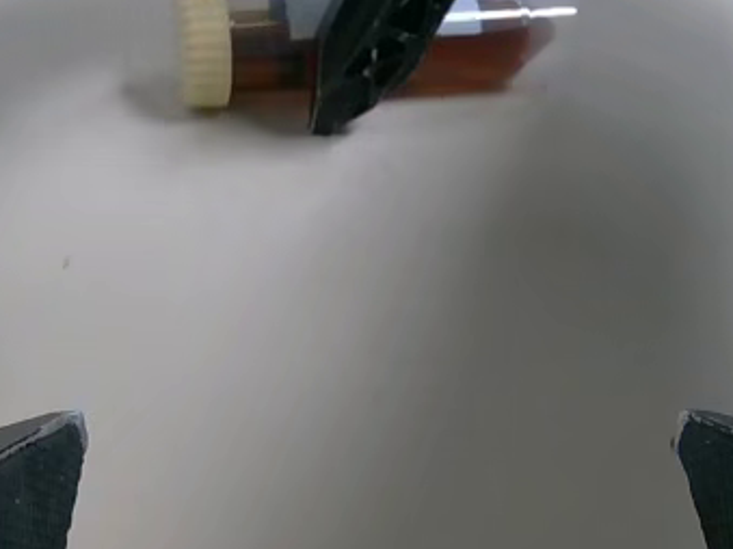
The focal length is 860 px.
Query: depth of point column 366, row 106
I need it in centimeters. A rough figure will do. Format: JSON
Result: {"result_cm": 23}
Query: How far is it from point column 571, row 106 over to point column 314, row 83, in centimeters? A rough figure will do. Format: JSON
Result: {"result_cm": 8}
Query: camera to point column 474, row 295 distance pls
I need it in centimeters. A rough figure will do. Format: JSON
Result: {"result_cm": 20}
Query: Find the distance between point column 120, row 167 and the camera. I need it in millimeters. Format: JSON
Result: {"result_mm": 220}
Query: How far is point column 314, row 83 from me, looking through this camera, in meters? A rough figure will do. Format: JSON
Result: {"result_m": 0.23}
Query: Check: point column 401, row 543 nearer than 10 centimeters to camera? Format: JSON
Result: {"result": false}
